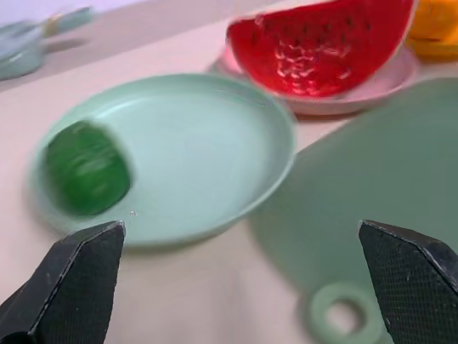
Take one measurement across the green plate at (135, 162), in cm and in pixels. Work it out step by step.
True span ~ 18.5 cm
Edge pixels: (30, 174), (293, 146)
Apparent span = sqrt((293 - 30)**2 + (174 - 146)**2) = 264 px
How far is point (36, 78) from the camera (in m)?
0.401
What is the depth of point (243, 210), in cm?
20.4
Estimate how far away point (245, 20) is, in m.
0.300
